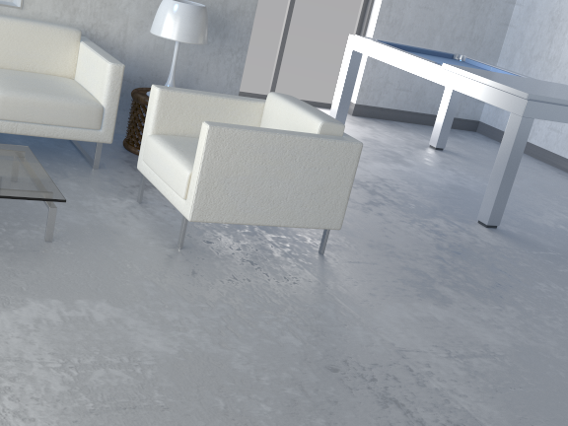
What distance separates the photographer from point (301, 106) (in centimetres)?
427

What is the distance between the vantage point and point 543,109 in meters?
5.37

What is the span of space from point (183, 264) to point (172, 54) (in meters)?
2.29

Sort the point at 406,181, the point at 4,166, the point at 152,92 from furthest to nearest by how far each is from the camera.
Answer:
the point at 406,181 → the point at 152,92 → the point at 4,166

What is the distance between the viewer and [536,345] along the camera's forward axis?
3.80 meters

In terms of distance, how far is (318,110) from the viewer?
426cm

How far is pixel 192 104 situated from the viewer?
4.36m

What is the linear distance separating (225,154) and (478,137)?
557cm

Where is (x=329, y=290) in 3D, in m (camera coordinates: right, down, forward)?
(0.20, 0.34, 3.86)

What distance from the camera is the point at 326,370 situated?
3.10m

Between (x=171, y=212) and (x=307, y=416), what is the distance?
1.88m

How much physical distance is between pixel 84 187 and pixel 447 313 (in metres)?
1.92

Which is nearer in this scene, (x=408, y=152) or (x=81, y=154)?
(x=81, y=154)

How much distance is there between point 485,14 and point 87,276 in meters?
6.35

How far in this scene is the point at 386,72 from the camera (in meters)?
8.43

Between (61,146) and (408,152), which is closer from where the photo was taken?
(61,146)

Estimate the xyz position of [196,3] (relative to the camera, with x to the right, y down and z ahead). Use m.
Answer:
(-0.53, -1.26, 5.32)

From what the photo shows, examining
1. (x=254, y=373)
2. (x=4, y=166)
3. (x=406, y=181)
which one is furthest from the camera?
(x=406, y=181)

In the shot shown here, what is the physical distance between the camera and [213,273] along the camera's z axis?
3739mm

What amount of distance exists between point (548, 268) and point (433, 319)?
4.71 feet

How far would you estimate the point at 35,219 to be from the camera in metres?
3.87

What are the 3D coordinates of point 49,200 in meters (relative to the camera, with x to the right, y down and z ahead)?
(-0.97, -0.05, 3.60)

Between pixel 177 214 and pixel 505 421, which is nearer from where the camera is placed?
pixel 505 421
